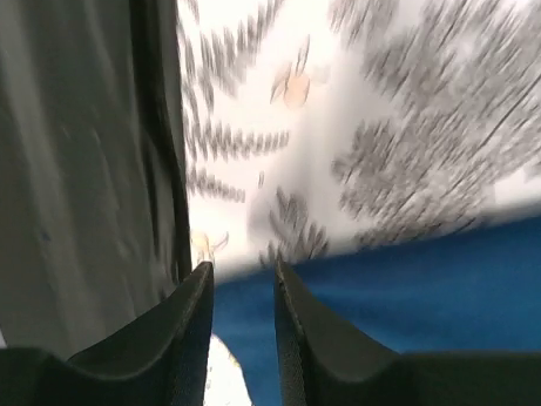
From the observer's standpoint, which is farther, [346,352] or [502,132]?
[502,132]

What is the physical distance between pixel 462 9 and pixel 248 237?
0.321 ft

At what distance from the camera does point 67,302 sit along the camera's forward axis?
0.231 m

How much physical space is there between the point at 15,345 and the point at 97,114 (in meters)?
0.187

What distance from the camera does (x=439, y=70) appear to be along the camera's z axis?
121mm

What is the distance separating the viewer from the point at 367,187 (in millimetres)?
143

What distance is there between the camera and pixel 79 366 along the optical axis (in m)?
0.067

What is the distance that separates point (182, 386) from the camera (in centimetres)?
8.2

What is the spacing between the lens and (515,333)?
147mm

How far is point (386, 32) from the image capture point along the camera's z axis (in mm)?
120

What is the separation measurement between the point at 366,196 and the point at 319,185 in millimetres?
15

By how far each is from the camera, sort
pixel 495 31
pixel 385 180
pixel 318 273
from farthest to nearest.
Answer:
pixel 318 273, pixel 385 180, pixel 495 31

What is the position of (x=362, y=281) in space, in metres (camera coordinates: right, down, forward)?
(0.030, 0.026, 0.155)

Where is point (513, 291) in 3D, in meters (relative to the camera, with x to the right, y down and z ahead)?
(0.074, 0.027, 0.143)

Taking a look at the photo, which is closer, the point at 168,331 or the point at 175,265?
the point at 168,331

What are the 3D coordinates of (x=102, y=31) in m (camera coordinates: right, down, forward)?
(-0.055, -0.056, 0.148)

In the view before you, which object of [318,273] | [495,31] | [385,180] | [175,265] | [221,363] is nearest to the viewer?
[495,31]

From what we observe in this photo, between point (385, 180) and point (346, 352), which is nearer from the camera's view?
point (346, 352)

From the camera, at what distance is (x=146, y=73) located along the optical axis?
0.150m

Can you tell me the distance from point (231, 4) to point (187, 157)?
54mm

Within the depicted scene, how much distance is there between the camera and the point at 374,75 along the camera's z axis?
127 mm

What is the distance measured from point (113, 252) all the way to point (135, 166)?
0.161 feet

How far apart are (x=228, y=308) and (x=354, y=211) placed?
69 millimetres
